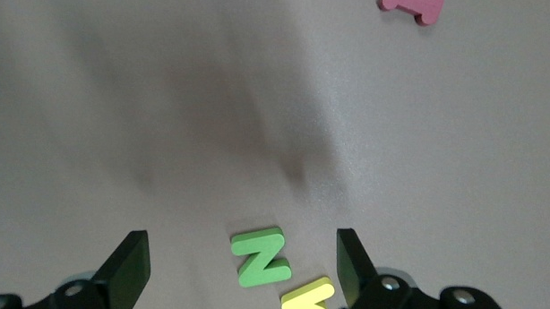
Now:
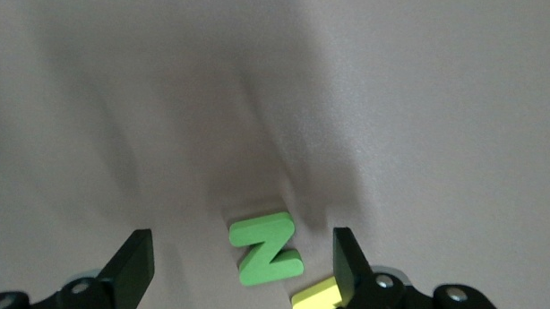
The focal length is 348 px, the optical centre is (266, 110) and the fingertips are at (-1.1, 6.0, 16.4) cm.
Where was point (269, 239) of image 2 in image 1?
[263, 249]
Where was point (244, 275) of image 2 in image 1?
[242, 278]
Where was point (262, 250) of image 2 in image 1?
[258, 258]
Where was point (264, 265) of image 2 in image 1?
[259, 271]
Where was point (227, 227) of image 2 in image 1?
[229, 239]
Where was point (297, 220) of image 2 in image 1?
[287, 235]
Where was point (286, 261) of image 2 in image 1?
[277, 268]
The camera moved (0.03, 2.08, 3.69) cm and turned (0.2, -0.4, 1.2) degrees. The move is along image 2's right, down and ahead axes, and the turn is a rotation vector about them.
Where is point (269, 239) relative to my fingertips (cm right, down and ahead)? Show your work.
In image 1: (263, 249)
Lens distortion: small, but the shift is too small to rely on once the turn is undone
Depth ≈ 16.2 cm
Right of the camera = (x - centre x) · depth / focal length = (269 - 266) · 16.2 / 348 = 0.1 cm
Down from the camera = (y - centre y) · depth / focal length = (239 - 110) · 16.2 / 348 = 6.0 cm
Offset = (right, down, depth) - fingertips = (0.1, 6.0, 16.2) - (-1.1, 6.0, 16.4) = (1.2, 0.0, -0.2) cm
Would the fingertips close on that exact spot? yes
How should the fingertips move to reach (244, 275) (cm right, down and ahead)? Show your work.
In image 1: (242, 278)
Lens distortion: small
Without the rotation = (242, 278) rotated by (-0.2, 0.4, -1.2) degrees = (248, 280)
Disparity in y = 280 - 275 = 5 px, too small to triangulate
Depth ≈ 16.4 cm
Right of the camera = (x - centre x) · depth / focal length = (244 - 266) · 16.4 / 348 = -1.0 cm
Down from the camera = (y - centre y) · depth / focal length = (275 - 110) · 16.4 / 348 = 7.8 cm
Offset = (right, down, depth) - fingertips = (-1.0, 7.8, 16.4) - (-1.1, 6.0, 16.4) = (0.1, 1.8, 0.0) cm
Would the fingertips close on that exact spot? no
